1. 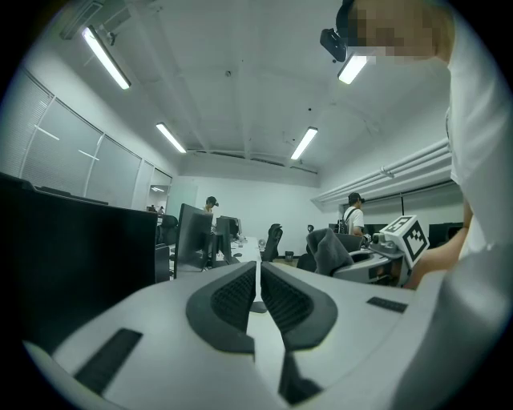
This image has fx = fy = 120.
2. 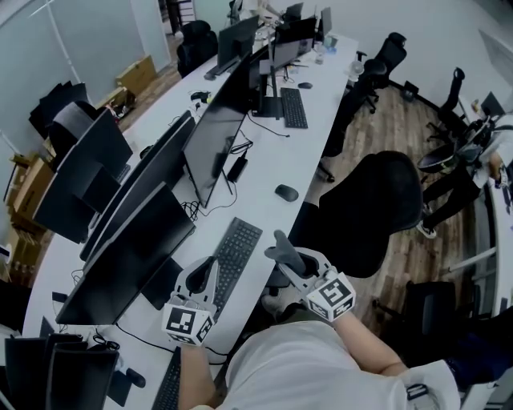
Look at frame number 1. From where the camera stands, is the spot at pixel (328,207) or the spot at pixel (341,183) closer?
The spot at pixel (341,183) is nearer.
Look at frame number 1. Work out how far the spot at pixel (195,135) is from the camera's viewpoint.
3.18 m, roughly.
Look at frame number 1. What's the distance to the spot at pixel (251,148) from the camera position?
Its depth is about 3.71 m.
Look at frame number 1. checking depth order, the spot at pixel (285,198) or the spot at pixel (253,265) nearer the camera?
The spot at pixel (253,265) is closer.
